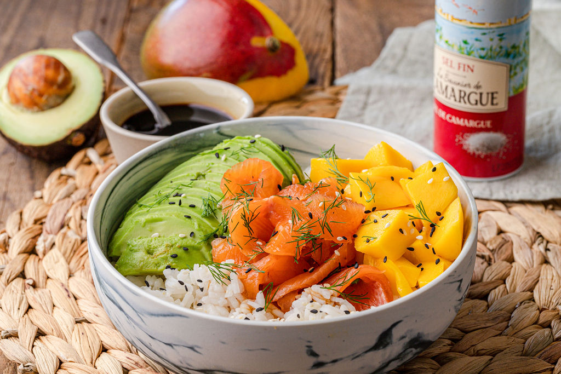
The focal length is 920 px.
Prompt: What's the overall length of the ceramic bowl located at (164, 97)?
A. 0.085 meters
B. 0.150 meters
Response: A

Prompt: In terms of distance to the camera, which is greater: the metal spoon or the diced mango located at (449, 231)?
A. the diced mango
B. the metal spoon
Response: B

